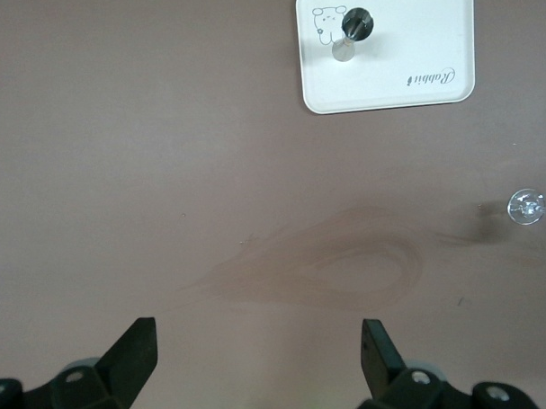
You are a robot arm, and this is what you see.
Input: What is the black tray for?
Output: The tray is white, not black, and a small shiny object is standing on it.
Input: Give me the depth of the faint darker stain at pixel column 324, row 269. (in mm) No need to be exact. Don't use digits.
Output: six hundred seventy-three millimetres
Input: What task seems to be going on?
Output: The gripper may be about to handle the small items on the table, but the exact task isn't clear.
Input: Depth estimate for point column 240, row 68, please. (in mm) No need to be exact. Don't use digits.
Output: six hundred thirty-one millimetres
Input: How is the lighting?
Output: Soft and rather dim
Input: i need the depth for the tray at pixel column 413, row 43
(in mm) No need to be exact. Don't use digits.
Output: six hundred fifteen millimetres
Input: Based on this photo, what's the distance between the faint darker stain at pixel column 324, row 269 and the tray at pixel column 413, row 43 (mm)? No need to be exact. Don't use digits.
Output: four hundred forty-three millimetres
